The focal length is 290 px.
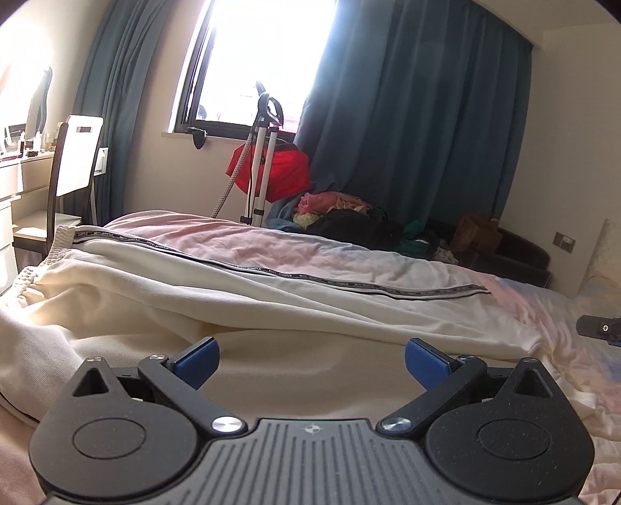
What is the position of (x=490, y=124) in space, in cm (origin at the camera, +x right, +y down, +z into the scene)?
(124.2, -102.5, 155.7)

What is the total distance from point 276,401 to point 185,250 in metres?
0.37

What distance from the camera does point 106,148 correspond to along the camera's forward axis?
127.0 centimetres

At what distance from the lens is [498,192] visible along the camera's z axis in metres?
1.76

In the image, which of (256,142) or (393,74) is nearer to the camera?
(256,142)

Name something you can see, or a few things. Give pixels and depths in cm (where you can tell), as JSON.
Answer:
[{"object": "elastic waistband", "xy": [62, 237]}, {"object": "garment steamer", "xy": [264, 155]}, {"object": "white chair", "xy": [76, 167], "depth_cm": 91.0}]

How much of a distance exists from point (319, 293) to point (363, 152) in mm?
1392

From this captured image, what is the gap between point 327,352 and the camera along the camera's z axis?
30.7cm

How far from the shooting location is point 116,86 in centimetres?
118.3

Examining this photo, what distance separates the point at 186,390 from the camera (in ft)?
0.24

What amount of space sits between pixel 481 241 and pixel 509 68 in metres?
1.39

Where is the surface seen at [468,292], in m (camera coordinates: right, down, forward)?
(0.398, 0.056, 0.666)

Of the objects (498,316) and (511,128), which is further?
(511,128)

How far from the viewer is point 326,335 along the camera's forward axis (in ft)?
1.05

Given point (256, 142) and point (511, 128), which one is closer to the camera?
point (256, 142)

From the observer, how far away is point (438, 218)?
1805 mm

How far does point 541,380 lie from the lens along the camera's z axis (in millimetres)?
68

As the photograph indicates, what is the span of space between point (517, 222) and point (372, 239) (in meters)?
1.29
